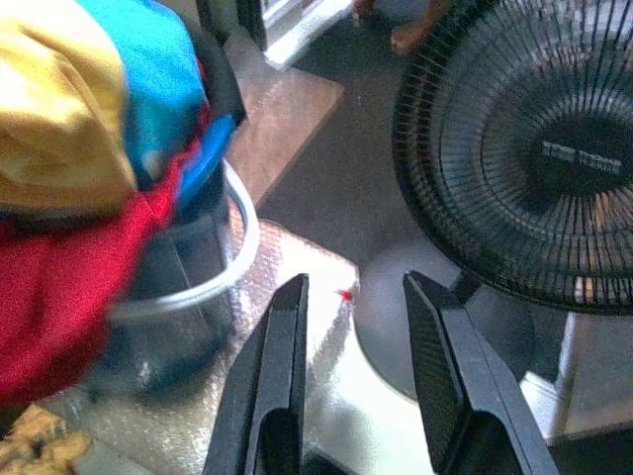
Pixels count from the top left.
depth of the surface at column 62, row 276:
18.6 cm
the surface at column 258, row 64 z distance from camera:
106.3 cm
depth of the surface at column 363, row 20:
119.4 cm
